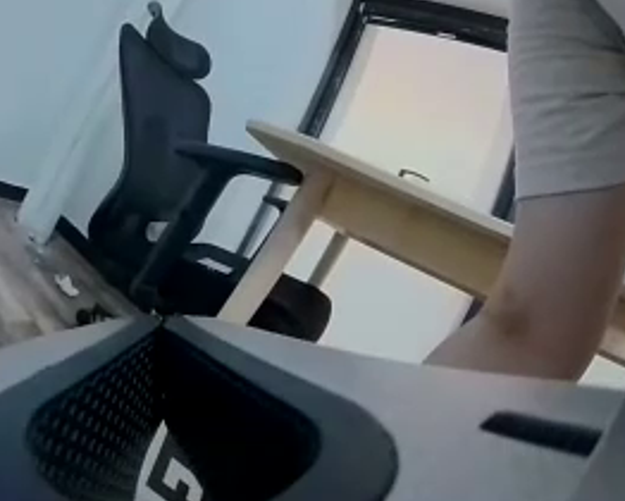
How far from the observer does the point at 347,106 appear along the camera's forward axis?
5.440 feet

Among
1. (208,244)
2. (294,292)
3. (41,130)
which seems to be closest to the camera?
(294,292)

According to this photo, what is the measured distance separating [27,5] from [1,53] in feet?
0.836

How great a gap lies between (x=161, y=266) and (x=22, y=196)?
1.443 metres

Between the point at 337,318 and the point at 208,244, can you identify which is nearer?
the point at 208,244

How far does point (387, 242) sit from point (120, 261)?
0.510 m

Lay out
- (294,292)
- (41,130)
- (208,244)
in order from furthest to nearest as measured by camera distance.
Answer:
(41,130)
(208,244)
(294,292)

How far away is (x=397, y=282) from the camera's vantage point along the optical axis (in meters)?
1.481

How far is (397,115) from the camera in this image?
5.321 ft

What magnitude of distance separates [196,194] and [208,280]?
173 mm

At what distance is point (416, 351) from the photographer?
1.454 meters

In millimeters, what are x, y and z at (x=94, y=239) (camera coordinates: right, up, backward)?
(-462, 2, -695)

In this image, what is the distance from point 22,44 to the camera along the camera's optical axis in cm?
102.3

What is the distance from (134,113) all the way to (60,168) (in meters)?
0.765

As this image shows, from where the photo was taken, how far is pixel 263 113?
1.361 m

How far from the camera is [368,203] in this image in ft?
1.701

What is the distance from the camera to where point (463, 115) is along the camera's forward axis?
1.574 metres

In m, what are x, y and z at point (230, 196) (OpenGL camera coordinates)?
(-0.310, 0.202, -1.384)

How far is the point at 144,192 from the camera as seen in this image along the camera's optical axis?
0.831 m

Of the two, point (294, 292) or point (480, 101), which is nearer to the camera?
point (294, 292)

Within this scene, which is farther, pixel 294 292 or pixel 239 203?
pixel 239 203

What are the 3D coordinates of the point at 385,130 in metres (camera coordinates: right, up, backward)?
(0.345, 0.514, -1.631)

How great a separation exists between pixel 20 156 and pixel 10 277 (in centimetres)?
82.0
